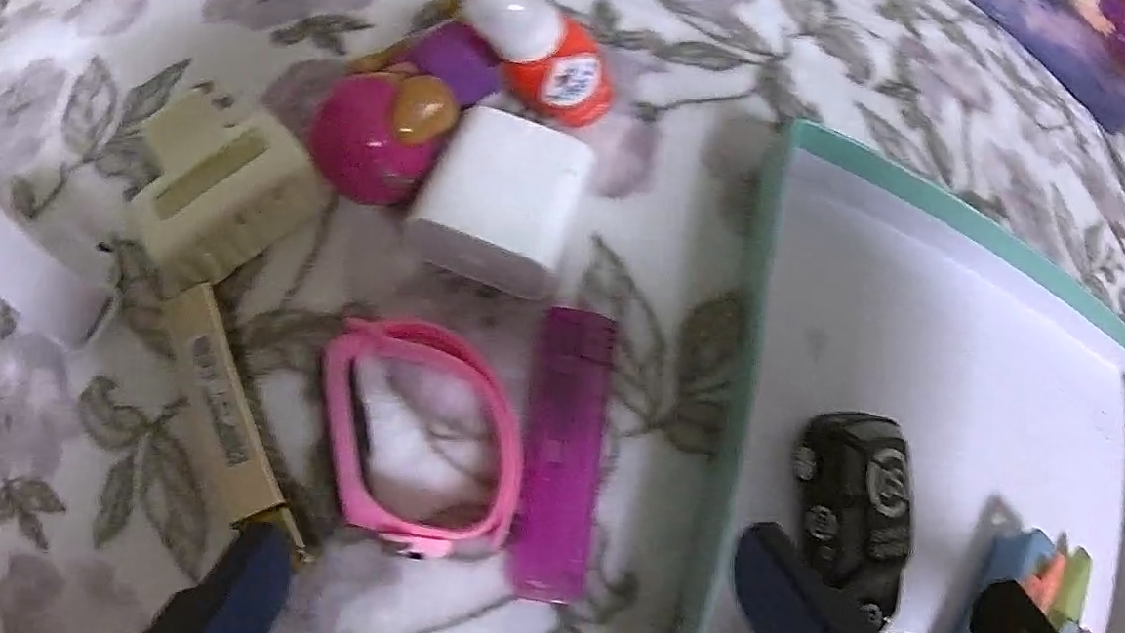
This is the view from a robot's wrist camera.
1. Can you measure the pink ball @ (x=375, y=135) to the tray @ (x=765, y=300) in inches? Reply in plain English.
Estimated: 4.4 inches.
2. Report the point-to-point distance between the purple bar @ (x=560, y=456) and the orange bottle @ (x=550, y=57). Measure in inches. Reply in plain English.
~4.2 inches
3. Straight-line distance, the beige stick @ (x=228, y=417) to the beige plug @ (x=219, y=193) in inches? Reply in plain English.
Best guess: 2.3 inches.
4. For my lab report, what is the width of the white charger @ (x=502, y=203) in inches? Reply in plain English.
Probably around 1.6 inches.
